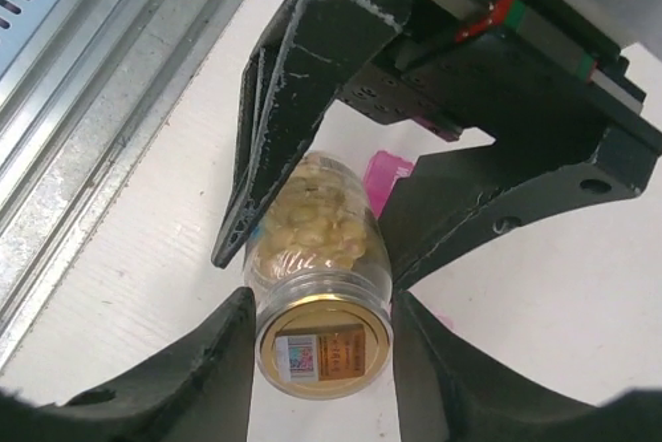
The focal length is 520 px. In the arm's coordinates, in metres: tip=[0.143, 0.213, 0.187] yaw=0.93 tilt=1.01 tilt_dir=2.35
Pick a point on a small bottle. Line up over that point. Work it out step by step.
Small bottle: at (316, 267)
Spot straight below the gripper: (262, 299)
Gap right in the image ≈ -0.003 m
Gap up in the image ≈ 0.010 m
Image right, in the arm's axes = (cos(yaw), sin(yaw)) = (cos(0.93), sin(0.93)) = (0.598, 0.802)
Image up, in the arm's axes = (-sin(yaw), cos(yaw)) = (-0.802, 0.598)
Move = gap right * image right + gap up * image up = -0.003 * (0.598, 0.802) + 0.010 * (-0.802, 0.598) = (-0.010, 0.004) m
New position = tip + move = (0.143, 0.213) + (-0.010, 0.004) = (0.133, 0.217) m
Distance to move = sqrt((-0.010)^2 + 0.004^2) = 0.011 m
Already lined up (within 0.02 m)? 0.011 < 0.02, so yes
